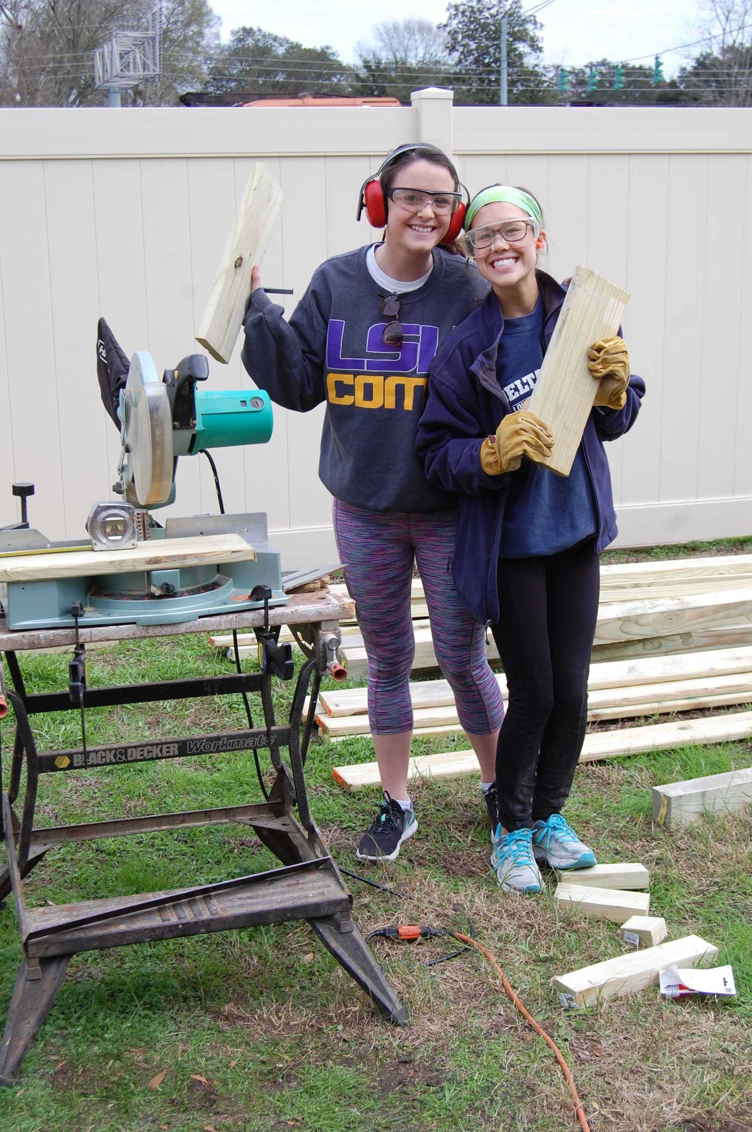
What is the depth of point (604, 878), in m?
3.059
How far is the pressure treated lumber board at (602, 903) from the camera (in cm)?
294.3
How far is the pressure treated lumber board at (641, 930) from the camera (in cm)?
281.1
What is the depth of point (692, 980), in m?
2.598
